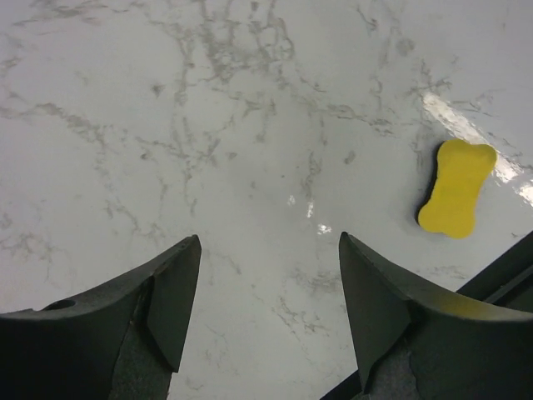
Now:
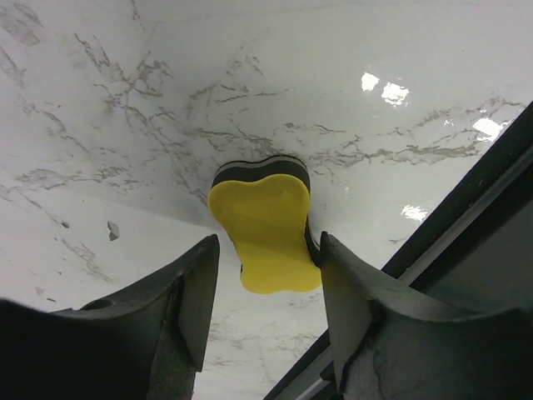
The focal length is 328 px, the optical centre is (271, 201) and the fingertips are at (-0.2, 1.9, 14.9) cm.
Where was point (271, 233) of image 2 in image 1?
[464, 180]
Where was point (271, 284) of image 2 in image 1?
[436, 224]
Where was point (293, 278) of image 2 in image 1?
[452, 225]
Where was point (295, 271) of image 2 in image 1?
[457, 219]
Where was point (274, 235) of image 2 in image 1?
[464, 182]
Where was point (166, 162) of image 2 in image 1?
[415, 129]
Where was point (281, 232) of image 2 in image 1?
[468, 182]
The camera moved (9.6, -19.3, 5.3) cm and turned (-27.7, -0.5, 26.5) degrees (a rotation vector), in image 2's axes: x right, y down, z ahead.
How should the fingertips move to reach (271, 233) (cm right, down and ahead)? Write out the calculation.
In image 1: (464, 180)
Lens distortion: small
Corrected for the turn = (464, 180) rotated by (27.7, 0.5, -26.5) degrees = (437, -111)
Disparity in y = -111 − 233 = -344 px
Pixels from centre = -111 − 201 = -312 px
Depth = (focal length × move down − pixels from centre × move ahead) / disparity = (328 × (-19.3) − (-312) × 5.3) / (-344) = (-6330.4 − (-1653.6)) / (-344) = -4676.8 / (-344) = 13.6 cm
Right of the camera = (x − centre x) × depth / focal length = (271 − 271) × 13.6 / 328 = 0.0 cm
Down from the camera = (y − centre y) × depth / focal length = (233 − 201) × 13.6 / 328 = 1.3 cm
Offset = (right, down, depth) − fingertips = (0.0, 1.3, 13.6) − (-0.2, 1.9, 14.9) = (0.2, -0.6, -1.3) cm
Between the fingers? maybe
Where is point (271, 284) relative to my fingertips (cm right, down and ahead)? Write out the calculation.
In image 1: (436, 224)
Lens distortion: small
Corrected for the turn = (436, 224) rotated by (27.7, 0.5, -26.5) degrees = (417, -31)
Disparity in y = -31 − 284 = -315 px
Pixels from centre = -31 − 201 = -232 px
Depth = (focal length × move down − pixels from centre × move ahead) / disparity = (328 × (-19.3) − (-232) × 5.3) / (-315) = (-6330.4 − (-1229.6)) / (-315) = -5100.8 / (-315) = 16.2 cm
Right of the camera = (x − centre x) × depth / focal length = (271 − 271) × 16.2 / 328 = 0.0 cm
Down from the camera = (y − centre y) × depth / focal length = (284 − 201) × 16.2 / 328 = 4.1 cm
Offset = (right, down, depth) − fingertips = (0.0, 4.1, 16.2) − (-0.2, 1.9, 14.9) = (0.2, 2.2, 1.3) cm
Between the fingers? no
